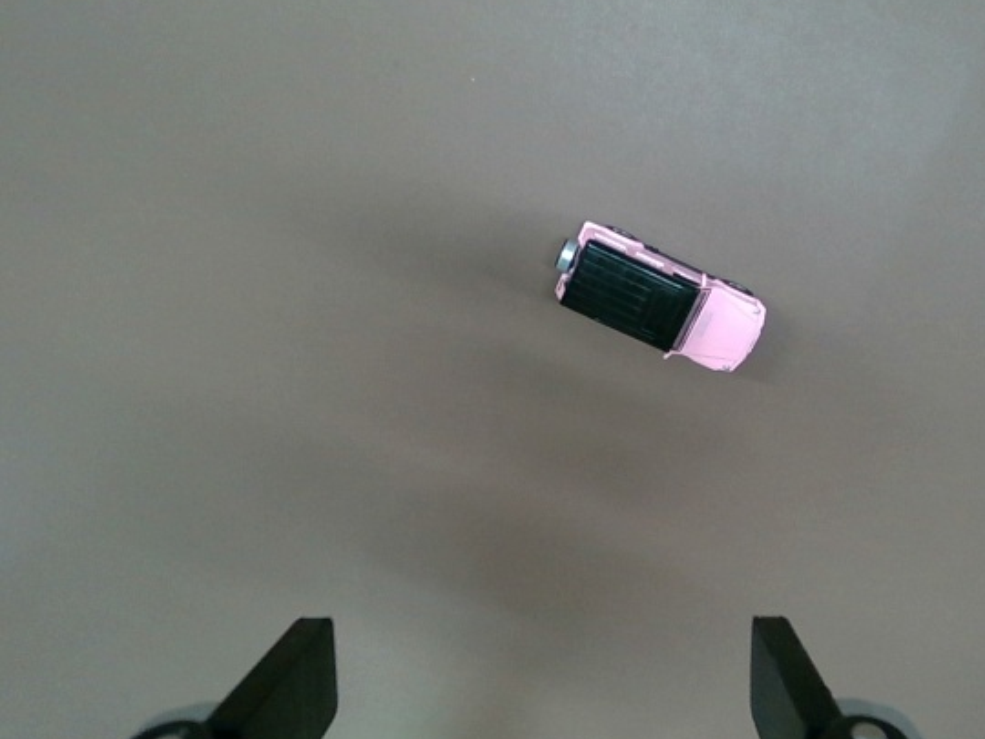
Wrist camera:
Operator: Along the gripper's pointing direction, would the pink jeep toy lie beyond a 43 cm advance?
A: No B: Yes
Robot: A
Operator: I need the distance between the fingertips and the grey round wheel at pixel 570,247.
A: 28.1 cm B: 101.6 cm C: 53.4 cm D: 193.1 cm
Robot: A
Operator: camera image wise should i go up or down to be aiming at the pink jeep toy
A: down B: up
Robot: B
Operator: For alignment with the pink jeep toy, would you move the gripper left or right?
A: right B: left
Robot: A
